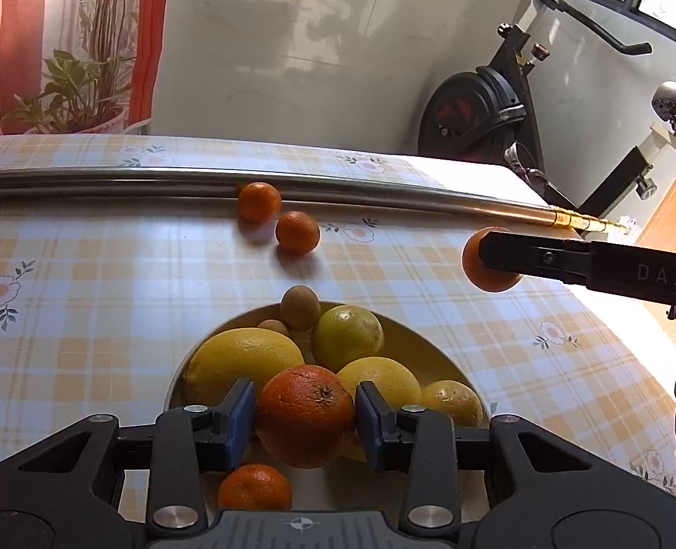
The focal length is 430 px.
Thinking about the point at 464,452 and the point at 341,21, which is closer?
the point at 464,452

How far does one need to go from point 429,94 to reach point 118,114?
1.165 metres

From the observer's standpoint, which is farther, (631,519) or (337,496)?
(337,496)

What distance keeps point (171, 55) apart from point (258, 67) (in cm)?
30.3

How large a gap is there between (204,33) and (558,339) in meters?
1.326

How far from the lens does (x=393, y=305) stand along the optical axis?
0.358 metres

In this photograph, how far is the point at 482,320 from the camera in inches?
14.84

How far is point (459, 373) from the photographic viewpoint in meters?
0.282

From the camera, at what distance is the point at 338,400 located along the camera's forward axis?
0.445ft

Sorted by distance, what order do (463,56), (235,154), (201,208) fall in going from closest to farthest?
1. (201,208)
2. (235,154)
3. (463,56)

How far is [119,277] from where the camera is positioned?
0.960 ft

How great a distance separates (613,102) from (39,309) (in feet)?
4.919

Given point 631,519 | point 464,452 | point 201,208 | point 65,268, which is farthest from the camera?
point 201,208

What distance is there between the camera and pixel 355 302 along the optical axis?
348 millimetres

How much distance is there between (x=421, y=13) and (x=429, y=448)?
5.418ft

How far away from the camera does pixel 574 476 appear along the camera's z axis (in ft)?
0.211

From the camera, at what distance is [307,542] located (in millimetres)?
54

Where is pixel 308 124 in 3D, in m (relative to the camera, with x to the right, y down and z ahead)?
(-0.106, -0.567, 1.569)

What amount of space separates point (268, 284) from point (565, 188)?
4.225ft

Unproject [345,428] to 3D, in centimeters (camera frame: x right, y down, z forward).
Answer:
(0.3, 4.9, 13.2)

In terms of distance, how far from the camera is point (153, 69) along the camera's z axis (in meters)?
1.040

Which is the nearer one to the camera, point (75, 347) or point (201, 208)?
point (75, 347)

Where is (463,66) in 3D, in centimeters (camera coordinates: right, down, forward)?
(51.4, -83.0, 154.5)
